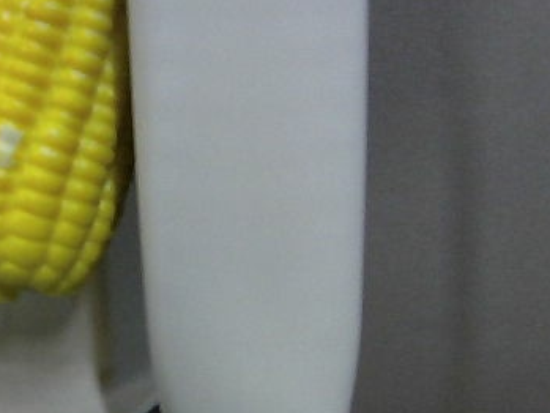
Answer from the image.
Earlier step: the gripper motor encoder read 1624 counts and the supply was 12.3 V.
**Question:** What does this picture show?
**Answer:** It shows part of a yellow ear of corn on the left, a long smooth white object in the middle, and a grey background.

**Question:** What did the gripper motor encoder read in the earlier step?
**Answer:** 1624 counts

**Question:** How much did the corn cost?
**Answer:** I can't tell the corn's price from a photo.

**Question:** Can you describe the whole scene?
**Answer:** An ear of corn with bright yellow kernels is partly in view at the upper left. A smooth white shape runs down the middle, and a plain grey surface fills the right side. A pale area is also visible below the corn.

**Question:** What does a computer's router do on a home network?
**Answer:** It passes data between the devices on the network and the internet.

**Question:** What depth does the camera see the spot at x=390, y=237 at (m)? Roughly is fine.
**Answer:** Approx. 0.21m.

